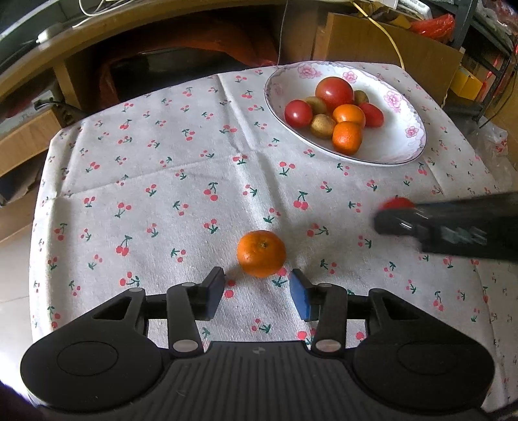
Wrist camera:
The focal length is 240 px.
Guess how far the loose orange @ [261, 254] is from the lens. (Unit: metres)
0.152 metres

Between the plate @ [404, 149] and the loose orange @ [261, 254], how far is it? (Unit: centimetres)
18.6 centimetres

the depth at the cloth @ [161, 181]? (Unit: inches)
8.0 inches

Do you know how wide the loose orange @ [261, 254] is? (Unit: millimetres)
33 millimetres

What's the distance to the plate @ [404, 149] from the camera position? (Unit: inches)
8.3 inches

